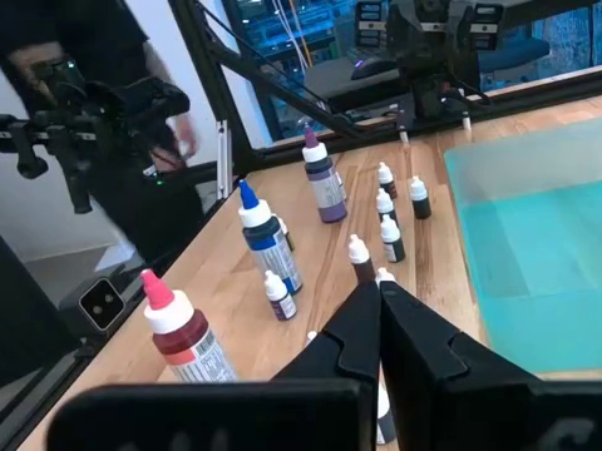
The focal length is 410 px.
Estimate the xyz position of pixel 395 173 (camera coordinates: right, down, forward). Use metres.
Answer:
(0.137, -0.075, 0.578)

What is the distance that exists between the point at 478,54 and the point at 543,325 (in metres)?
0.44

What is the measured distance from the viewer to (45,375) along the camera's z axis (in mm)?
1920

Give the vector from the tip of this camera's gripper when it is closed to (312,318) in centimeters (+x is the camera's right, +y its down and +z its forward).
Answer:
(-1.1, 6.2, 25.0)

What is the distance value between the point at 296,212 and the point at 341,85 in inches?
19.86

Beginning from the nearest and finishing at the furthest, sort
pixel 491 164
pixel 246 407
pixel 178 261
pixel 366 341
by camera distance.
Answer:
pixel 246 407, pixel 366 341, pixel 491 164, pixel 178 261

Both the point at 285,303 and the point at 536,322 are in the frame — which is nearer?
the point at 536,322

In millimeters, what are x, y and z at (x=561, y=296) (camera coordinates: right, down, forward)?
(139, 38, 205)

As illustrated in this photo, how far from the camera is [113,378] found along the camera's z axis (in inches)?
14.84

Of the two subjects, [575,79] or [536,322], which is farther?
[575,79]

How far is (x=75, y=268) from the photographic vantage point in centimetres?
266.3

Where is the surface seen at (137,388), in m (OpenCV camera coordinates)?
(-0.014, 0.014, 0.037)

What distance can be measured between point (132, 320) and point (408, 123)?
20.51 inches

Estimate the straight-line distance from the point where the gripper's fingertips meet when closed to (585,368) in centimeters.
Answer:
20.8

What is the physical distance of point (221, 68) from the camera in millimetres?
745

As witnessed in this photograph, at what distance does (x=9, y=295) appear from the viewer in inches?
73.07

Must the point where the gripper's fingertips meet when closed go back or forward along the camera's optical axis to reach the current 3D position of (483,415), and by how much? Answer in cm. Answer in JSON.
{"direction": "back", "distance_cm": 6.4}

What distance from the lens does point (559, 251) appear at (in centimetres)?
32.7

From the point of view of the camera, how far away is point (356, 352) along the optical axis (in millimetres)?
66

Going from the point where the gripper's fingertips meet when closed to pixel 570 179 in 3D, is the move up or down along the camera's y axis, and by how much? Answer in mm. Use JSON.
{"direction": "up", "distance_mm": 66}

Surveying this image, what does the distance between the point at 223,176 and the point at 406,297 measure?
67.6 centimetres

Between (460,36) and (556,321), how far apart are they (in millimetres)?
399

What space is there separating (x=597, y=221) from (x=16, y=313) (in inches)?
85.83

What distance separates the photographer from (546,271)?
1.023 ft

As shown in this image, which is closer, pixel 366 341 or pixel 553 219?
pixel 366 341

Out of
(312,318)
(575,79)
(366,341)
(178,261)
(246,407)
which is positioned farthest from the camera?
(575,79)

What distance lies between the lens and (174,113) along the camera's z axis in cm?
97.8
